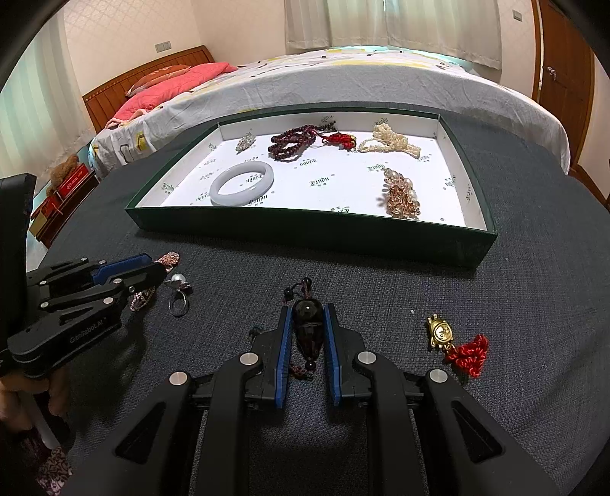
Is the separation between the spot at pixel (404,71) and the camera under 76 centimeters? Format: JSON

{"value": true}

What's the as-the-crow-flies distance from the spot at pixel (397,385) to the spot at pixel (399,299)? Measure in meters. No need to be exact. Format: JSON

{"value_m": 0.07}

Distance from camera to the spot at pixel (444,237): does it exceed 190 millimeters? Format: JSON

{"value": false}

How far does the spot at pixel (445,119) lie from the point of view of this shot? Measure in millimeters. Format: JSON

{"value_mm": 315}

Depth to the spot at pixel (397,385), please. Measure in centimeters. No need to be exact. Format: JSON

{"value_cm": 6}

